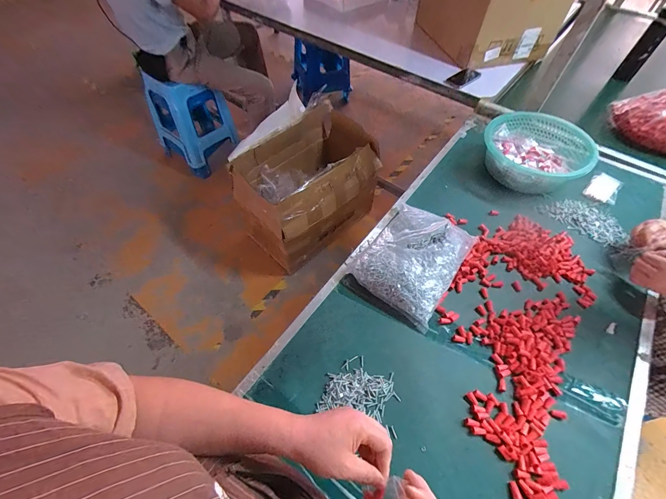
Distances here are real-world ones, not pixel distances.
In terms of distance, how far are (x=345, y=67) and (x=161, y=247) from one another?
172.2cm

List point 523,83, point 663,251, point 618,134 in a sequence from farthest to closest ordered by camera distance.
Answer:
point 523,83 > point 618,134 > point 663,251

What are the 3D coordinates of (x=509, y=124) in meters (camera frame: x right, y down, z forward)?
(0.527, -0.372, 0.915)

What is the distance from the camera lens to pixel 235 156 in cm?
131.8

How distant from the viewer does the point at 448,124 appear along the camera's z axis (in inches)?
90.41

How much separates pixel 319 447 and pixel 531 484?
38.4 centimetres

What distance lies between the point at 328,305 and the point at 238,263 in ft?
3.505

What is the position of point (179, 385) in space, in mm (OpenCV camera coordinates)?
(-184, 163, 367)

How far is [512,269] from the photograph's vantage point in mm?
718

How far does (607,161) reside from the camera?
0.909 meters

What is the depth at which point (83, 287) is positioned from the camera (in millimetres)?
1498

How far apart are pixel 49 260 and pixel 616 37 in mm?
3140

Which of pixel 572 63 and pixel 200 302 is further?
pixel 572 63

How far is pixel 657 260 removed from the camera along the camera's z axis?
0.629m

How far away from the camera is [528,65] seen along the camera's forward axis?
1.310m

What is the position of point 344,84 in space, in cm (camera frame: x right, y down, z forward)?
(8.8, -128.2, 238.2)

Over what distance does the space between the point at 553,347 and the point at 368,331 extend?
1.190 feet

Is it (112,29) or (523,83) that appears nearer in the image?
(523,83)

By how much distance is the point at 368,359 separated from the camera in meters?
0.595

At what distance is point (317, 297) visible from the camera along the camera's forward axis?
0.670 metres

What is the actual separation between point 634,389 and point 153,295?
174.8 cm

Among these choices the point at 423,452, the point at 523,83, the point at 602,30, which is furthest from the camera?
the point at 602,30
